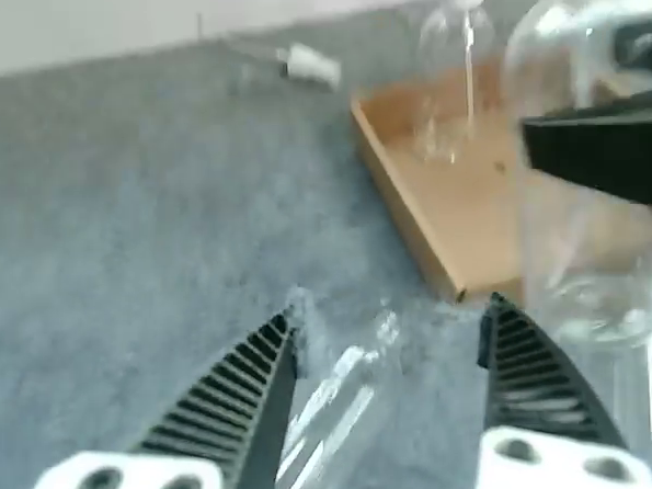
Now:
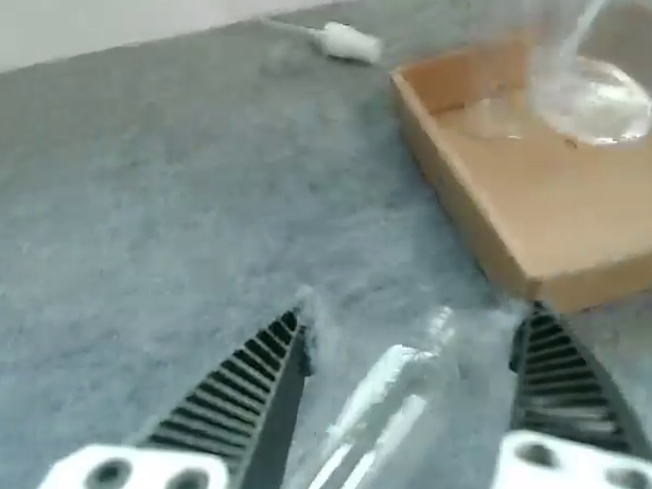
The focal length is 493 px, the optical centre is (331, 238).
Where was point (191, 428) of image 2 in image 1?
on the gripper
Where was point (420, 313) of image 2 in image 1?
[373, 317]
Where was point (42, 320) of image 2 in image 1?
[33, 328]
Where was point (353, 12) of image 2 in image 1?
[314, 34]
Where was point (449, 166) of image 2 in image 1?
[398, 191]
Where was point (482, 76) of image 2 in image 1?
[428, 106]
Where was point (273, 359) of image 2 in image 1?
on the gripper
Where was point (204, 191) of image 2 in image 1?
[180, 206]
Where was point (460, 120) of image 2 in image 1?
[409, 143]
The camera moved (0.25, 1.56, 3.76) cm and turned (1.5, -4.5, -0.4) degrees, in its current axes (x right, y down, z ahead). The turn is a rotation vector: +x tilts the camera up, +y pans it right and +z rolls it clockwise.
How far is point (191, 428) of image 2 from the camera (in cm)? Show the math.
In image 1: it moves with the camera, so can't triangulate
Estimated depth ≈ 8.8 cm
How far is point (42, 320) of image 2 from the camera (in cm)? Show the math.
In image 1: (33, 328)
Lens distortion: small
With the camera's turn undone = (33, 328) rotated by (-1.5, 4.5, 0.4) degrees = (82, 335)
Parallax in x = 82 - 42 = 40 px
Pixels from centre = 82 - 331 = -249 px
Depth = (focal length · move right - pixels from centre · move ahead) / parallax = (493 · 0.25 - (-249) · 3.76) / 40 = (123.25 - (-936.24)) / 40 = 1059.49 / 40 = 26.5 cm
